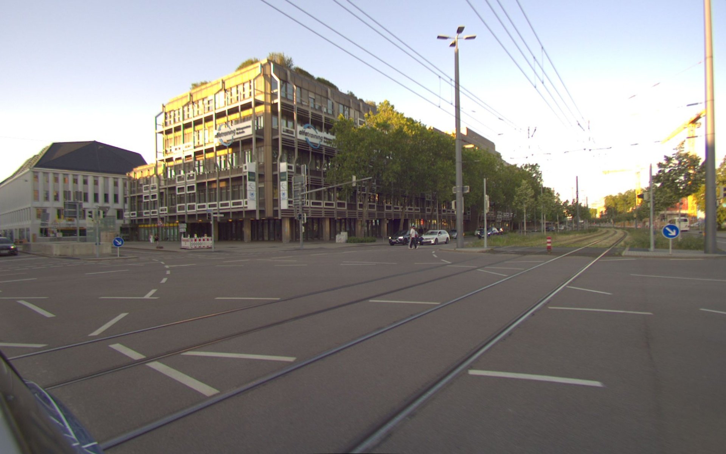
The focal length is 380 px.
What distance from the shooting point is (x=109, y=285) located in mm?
11412

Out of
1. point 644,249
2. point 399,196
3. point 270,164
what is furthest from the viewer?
point 399,196

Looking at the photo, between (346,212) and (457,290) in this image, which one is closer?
(457,290)

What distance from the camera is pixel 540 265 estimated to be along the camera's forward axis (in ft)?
49.4

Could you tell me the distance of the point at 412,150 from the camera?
5171 cm

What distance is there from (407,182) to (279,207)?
54.1 feet

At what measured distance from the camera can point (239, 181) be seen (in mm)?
46008

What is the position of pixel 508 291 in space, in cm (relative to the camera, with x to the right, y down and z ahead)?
(355, 150, 888)

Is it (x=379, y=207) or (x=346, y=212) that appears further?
(x=379, y=207)

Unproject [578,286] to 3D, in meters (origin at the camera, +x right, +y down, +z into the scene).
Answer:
(5.50, 1.48, 9.39)

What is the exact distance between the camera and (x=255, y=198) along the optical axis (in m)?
42.6

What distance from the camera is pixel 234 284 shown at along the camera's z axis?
433 inches

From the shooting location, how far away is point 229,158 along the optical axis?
47508 mm

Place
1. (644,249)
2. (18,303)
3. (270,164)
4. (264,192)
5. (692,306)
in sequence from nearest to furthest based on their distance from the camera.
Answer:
(692,306)
(18,303)
(644,249)
(270,164)
(264,192)

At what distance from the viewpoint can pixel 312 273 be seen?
524 inches

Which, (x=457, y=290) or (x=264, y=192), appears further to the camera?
(x=264, y=192)

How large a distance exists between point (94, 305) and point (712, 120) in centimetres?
2613

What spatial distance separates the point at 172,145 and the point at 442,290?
186 ft

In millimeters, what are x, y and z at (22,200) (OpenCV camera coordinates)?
(-63637, -4668, 71627)

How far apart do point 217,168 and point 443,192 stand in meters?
29.1

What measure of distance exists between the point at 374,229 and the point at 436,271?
56407mm

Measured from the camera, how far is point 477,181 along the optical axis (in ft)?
200

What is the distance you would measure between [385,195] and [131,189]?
153ft
